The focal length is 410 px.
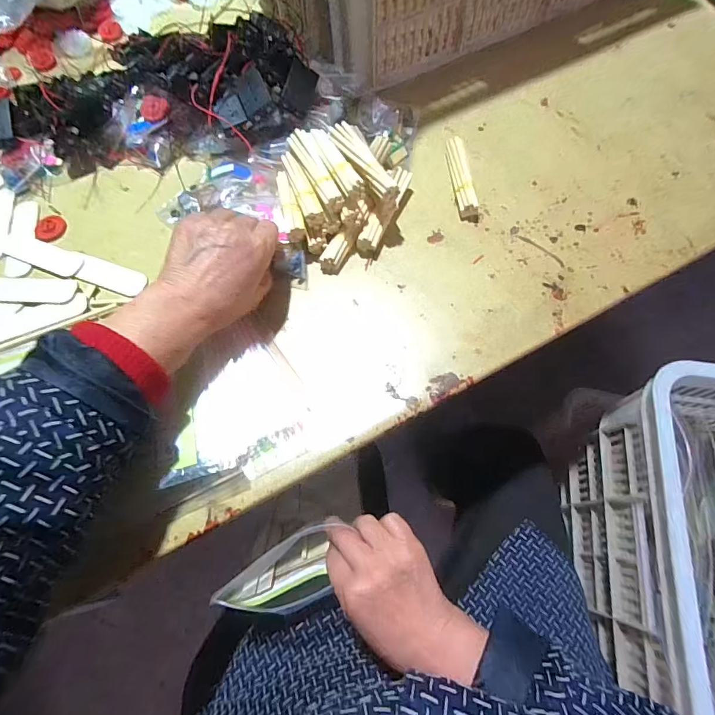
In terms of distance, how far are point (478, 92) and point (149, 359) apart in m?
0.497

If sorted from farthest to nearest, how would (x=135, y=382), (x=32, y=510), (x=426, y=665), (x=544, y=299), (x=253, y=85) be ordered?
(x=253, y=85) → (x=544, y=299) → (x=426, y=665) → (x=135, y=382) → (x=32, y=510)

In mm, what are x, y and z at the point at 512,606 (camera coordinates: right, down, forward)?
(166, 266, 436)

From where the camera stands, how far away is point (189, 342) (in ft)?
1.002

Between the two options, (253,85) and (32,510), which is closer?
(32,510)

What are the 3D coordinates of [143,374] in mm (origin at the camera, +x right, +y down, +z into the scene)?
(-141, 11, 269)

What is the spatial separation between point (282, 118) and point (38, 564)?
45.9cm

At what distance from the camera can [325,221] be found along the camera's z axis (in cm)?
39.4

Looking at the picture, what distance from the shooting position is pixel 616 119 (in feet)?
1.551

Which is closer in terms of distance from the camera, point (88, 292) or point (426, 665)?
point (426, 665)

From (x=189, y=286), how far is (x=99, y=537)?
0.676 feet

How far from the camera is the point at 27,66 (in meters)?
0.597

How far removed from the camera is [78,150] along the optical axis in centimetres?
47.3

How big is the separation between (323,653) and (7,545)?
308 mm

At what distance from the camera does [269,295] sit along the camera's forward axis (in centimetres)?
39.4

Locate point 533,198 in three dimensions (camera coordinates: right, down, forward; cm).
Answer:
(18.8, -16.9, 43.3)

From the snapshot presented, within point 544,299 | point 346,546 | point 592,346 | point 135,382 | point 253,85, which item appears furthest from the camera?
point 592,346

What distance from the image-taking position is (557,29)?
0.544 meters

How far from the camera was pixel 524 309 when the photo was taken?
15.00 inches

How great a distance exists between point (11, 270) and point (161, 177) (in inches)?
7.33

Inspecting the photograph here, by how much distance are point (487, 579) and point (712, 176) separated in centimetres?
49.6

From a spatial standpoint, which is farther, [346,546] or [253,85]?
[253,85]

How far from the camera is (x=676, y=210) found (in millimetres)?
419
